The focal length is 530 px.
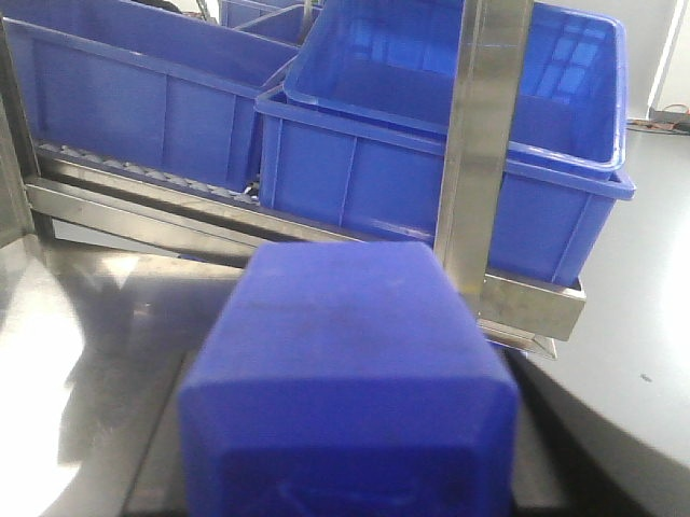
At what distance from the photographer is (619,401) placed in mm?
1560

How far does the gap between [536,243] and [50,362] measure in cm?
57.3

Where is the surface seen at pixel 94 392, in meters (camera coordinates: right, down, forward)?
(-0.227, 0.137, 0.482)

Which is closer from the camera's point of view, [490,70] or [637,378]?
[490,70]

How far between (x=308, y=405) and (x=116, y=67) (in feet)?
2.599

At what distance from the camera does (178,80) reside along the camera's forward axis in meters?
0.743

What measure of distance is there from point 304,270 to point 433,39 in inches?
34.55

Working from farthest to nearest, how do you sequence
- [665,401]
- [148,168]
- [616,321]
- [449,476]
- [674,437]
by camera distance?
[616,321], [665,401], [674,437], [148,168], [449,476]

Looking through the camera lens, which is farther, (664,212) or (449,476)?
(664,212)

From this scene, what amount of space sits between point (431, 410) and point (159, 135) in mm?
787

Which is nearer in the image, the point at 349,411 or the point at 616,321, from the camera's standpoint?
the point at 349,411

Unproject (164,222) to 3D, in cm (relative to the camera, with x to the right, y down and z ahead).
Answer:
(-24.4, -2.5, 71.5)

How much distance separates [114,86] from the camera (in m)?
0.760

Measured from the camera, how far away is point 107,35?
1017 mm

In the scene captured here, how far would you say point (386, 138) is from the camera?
66.0 cm

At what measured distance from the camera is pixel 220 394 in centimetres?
7.1

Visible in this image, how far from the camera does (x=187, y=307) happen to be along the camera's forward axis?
60.7 centimetres

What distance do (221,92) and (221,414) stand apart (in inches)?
28.73

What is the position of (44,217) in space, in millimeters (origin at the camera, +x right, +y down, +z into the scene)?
(-426, -34, 755)

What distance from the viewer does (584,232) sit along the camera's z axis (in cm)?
68.2

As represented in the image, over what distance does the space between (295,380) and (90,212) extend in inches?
29.24

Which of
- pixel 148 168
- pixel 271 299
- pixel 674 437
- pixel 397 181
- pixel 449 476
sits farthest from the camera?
pixel 674 437

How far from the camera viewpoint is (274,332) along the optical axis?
8.2 centimetres
